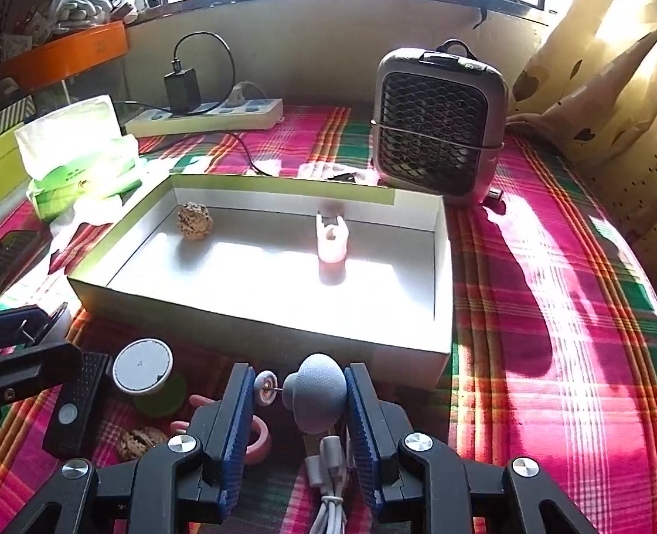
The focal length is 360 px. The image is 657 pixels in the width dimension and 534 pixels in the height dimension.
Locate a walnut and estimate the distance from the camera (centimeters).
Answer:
(194, 222), 26.5 centimeters

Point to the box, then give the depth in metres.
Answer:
[251, 322], 0.175 metres

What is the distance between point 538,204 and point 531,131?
213mm

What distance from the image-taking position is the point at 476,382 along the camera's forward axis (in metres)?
0.187

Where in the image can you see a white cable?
(327, 512)

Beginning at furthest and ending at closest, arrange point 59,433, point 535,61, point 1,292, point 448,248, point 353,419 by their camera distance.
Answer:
1. point 535,61
2. point 1,292
3. point 448,248
4. point 59,433
5. point 353,419

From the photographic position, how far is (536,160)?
42.9cm

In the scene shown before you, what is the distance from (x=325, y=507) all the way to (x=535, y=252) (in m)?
0.255

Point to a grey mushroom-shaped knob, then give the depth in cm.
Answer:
(319, 395), 10.3 cm

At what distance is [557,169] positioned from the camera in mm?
414

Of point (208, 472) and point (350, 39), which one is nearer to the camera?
point (208, 472)

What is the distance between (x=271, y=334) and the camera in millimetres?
178

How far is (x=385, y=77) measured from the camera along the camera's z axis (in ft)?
0.910

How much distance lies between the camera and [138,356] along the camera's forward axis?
0.534 ft

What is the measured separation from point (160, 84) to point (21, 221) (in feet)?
1.448

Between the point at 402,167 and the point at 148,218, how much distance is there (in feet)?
0.751

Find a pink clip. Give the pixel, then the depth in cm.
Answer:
[332,242], 25.0 cm

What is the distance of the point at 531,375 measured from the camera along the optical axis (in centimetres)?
18.8

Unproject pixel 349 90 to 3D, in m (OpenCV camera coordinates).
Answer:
(0.041, -0.311, 0.585)

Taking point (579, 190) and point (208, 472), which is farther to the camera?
point (579, 190)

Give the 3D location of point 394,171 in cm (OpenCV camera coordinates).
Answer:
(6.1, -8.7, 31.9)

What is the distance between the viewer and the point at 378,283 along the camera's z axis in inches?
9.55

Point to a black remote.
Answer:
[78, 407]
